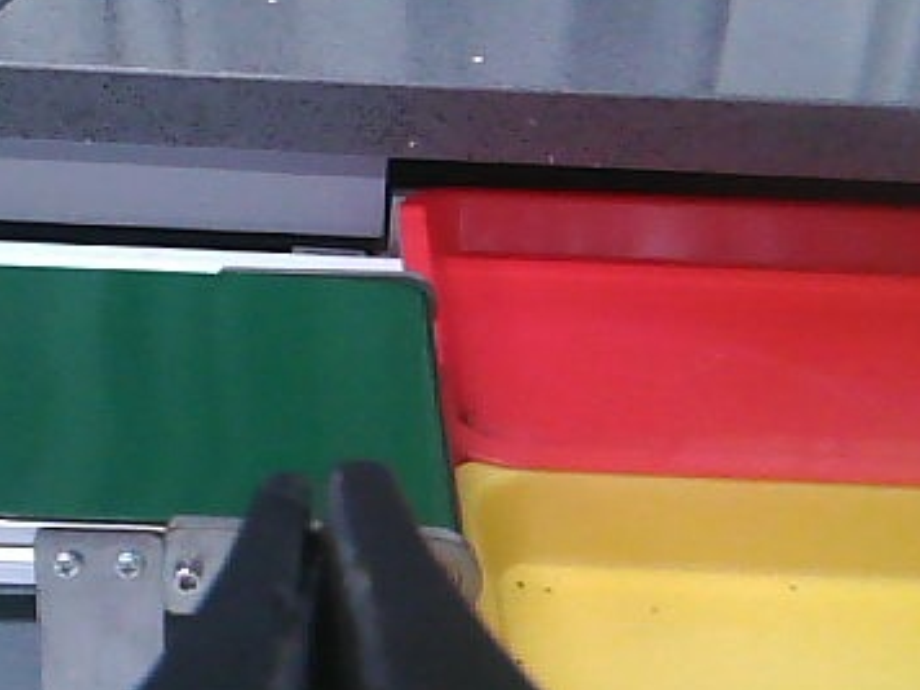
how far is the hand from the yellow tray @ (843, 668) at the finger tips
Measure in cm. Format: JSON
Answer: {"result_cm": 32.3}
